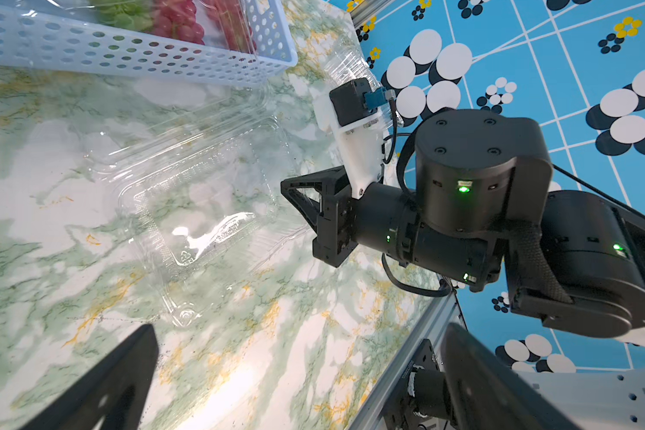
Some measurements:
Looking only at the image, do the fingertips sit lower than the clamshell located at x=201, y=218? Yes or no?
Yes
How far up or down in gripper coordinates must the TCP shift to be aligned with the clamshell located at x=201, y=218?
105 mm down
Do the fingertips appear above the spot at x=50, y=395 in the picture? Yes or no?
Yes
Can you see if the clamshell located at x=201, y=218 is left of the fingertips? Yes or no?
Yes
